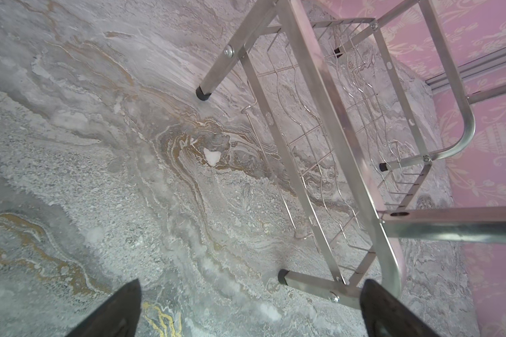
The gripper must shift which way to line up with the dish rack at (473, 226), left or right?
Right, that's it.
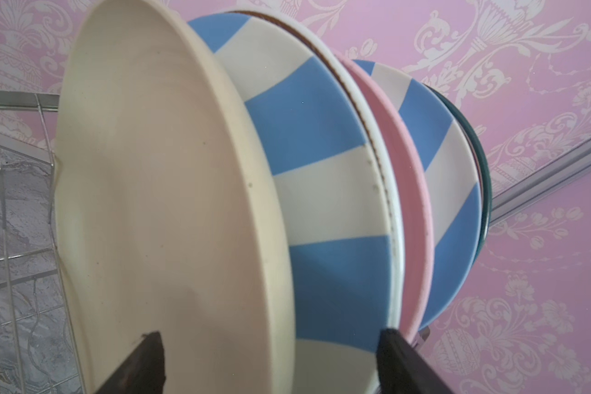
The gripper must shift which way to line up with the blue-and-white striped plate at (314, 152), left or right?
Right, that's it.
